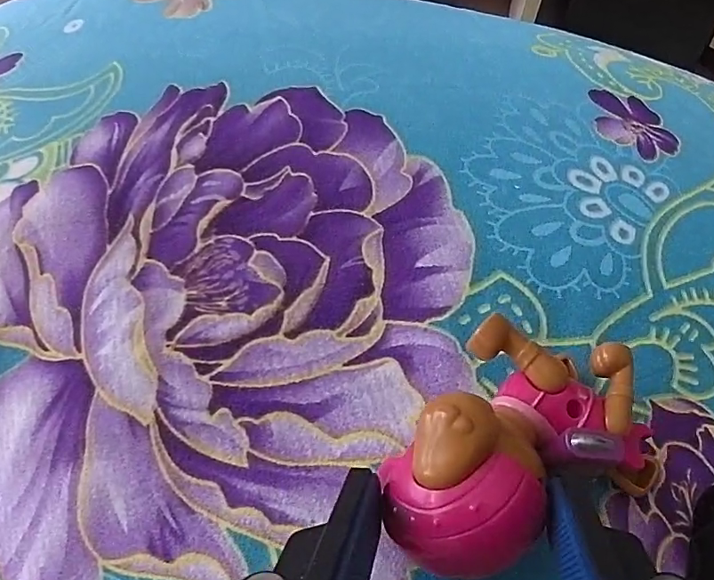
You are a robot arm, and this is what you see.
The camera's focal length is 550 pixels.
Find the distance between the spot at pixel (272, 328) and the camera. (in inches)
6.6 inches
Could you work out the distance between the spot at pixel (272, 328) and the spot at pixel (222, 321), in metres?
0.016 metres
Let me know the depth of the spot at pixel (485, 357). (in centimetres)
13.6 centimetres
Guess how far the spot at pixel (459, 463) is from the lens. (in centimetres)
10.5 centimetres
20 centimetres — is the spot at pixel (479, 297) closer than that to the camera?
yes
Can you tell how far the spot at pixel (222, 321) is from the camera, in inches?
6.6 inches
